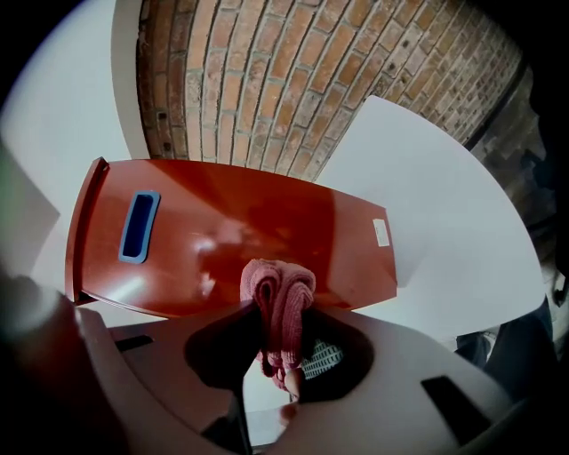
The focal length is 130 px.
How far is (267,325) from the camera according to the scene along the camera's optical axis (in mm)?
85

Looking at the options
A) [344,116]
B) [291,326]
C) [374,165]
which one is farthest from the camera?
[344,116]

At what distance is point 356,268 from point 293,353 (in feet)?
0.46

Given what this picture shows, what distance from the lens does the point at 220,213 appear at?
13.3cm

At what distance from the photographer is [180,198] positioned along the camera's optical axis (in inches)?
4.80

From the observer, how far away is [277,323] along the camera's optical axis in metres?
0.08

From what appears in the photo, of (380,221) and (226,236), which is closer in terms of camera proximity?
(226,236)

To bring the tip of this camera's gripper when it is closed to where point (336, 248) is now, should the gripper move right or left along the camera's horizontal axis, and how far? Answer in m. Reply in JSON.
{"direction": "right", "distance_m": 0.078}

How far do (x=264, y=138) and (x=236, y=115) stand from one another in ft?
0.39

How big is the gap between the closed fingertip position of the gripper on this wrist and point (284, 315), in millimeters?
25

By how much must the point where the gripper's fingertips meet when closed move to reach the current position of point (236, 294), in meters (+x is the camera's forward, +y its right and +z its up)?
(0.016, -0.040, -0.010)

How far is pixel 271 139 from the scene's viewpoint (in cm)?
41.4

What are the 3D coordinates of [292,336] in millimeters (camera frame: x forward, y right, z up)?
(80, 7, -74)

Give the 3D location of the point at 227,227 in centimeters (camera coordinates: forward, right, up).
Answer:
(13.2, -5.7, 0.5)

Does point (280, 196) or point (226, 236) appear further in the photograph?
point (280, 196)

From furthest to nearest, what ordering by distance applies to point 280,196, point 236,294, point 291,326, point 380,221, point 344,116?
point 344,116, point 380,221, point 280,196, point 236,294, point 291,326

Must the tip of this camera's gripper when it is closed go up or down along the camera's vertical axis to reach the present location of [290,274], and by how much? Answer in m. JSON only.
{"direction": "up", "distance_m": 0.022}

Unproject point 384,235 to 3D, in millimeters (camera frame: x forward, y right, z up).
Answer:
(215, 190, -7)

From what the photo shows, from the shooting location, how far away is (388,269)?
0.20 meters

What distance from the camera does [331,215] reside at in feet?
0.60

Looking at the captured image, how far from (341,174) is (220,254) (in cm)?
44.2

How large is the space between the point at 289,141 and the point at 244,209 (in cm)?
41.3

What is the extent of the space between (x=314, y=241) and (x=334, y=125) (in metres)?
0.45

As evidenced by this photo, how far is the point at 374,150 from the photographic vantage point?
0.923 feet

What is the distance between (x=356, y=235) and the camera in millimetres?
188

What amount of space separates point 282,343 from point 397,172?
1.181 ft

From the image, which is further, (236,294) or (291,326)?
(236,294)
